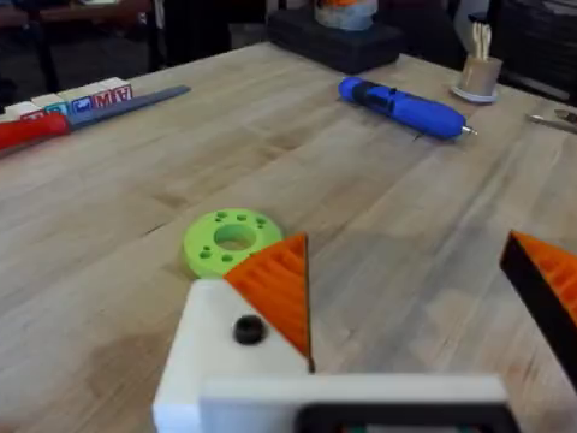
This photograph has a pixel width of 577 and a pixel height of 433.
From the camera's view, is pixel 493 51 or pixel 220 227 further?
pixel 493 51

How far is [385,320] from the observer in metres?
0.360

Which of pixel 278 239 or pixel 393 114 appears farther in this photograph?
pixel 393 114

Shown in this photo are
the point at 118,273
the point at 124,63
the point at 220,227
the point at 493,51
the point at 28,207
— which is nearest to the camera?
the point at 118,273

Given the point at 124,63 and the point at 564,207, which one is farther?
the point at 124,63

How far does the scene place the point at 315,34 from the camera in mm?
814

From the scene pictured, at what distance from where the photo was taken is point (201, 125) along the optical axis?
601 millimetres

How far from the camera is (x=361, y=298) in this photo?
1.233 feet

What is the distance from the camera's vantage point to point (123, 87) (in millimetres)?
612

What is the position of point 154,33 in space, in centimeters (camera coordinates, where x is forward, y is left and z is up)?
(276.6, 82.9, 113.7)

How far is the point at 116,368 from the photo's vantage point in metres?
0.308

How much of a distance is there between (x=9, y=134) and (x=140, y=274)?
25.7 centimetres

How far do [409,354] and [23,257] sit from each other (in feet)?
1.089

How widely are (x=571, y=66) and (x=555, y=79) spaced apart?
0.208 feet

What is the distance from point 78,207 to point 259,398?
0.383 meters

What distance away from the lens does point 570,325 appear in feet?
0.413

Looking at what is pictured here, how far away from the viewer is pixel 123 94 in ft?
2.014

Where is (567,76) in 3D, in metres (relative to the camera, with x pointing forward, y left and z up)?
(1.436, -0.937, 0.469)

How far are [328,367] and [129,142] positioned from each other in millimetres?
381

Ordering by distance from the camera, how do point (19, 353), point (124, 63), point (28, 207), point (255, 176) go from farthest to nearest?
point (124, 63) > point (255, 176) > point (28, 207) > point (19, 353)

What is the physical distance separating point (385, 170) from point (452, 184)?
8.5 centimetres

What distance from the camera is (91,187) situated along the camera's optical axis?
472 mm

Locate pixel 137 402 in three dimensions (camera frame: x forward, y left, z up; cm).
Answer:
(29.0, 9.9, -12.2)
